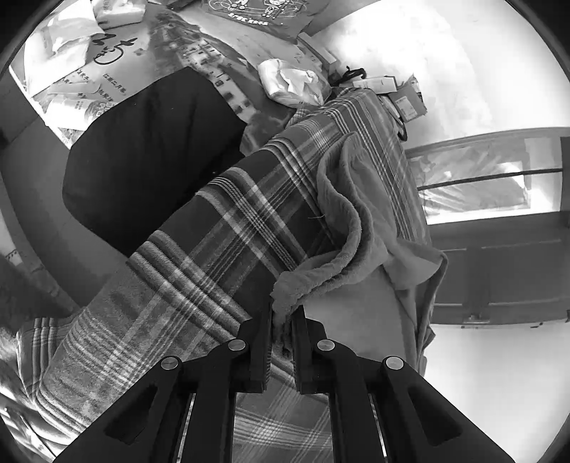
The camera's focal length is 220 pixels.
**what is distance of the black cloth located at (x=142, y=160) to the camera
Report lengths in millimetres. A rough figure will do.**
Around 188 millimetres

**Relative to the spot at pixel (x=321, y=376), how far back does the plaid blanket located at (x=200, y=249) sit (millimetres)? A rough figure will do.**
Around 69 millimetres

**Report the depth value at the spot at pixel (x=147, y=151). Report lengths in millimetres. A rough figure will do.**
Around 190 millimetres

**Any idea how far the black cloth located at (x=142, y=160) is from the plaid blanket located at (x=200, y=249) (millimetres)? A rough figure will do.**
Around 144 millimetres

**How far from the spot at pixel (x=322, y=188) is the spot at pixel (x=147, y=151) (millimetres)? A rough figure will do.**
Around 192 millimetres

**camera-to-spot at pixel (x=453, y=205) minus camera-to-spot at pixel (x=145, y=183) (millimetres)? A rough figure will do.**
Around 1288 millimetres

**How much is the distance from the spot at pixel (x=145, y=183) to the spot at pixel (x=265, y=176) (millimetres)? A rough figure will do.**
Around 134 millimetres

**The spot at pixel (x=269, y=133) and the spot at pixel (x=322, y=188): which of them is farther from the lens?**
The spot at pixel (x=269, y=133)

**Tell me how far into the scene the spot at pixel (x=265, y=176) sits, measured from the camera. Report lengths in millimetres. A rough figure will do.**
Around 177 millimetres

